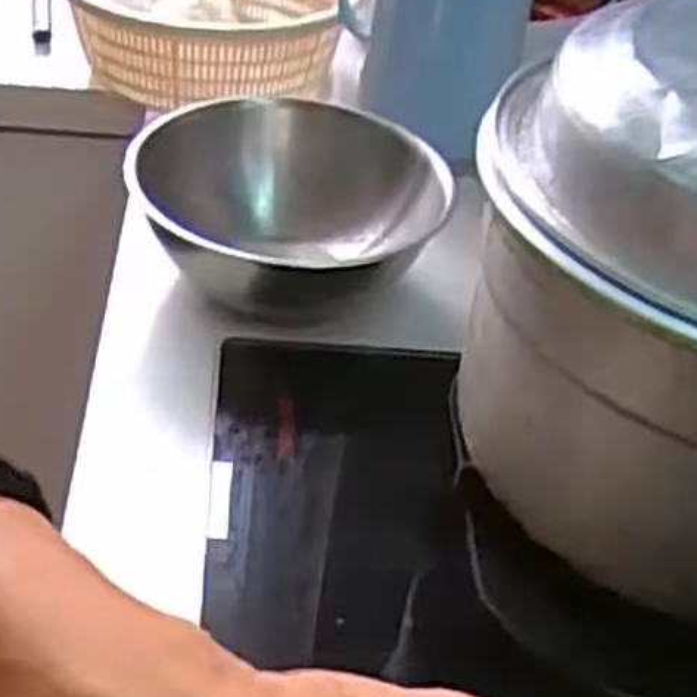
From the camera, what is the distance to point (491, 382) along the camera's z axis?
542 millimetres

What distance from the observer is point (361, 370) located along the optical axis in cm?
75.9

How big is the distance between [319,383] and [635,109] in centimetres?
33.8

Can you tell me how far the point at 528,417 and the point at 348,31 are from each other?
0.582 meters

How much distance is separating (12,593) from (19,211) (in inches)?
36.31

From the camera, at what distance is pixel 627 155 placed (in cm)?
46.3

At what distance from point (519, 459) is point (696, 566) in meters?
0.087

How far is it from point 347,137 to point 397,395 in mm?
217

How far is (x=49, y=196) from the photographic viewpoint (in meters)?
1.123

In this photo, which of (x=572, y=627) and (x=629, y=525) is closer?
(x=629, y=525)

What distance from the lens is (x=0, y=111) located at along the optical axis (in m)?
1.077

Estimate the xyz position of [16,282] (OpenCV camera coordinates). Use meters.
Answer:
(-0.337, -0.067, 1.164)

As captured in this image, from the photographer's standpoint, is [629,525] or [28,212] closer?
[629,525]

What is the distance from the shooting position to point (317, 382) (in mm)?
757

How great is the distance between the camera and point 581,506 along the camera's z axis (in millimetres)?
510

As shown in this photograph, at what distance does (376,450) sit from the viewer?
76.0 centimetres

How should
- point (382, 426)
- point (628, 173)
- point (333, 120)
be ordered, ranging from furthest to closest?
point (333, 120) → point (382, 426) → point (628, 173)

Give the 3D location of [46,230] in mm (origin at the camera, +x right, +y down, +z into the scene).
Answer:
(-301, -117, 1139)

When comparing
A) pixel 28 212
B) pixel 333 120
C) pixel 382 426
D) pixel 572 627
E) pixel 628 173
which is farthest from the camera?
pixel 28 212

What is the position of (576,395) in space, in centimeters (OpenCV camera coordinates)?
(9.4, 1.9, 49.1)

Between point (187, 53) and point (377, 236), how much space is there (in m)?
0.259

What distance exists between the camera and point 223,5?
1118mm
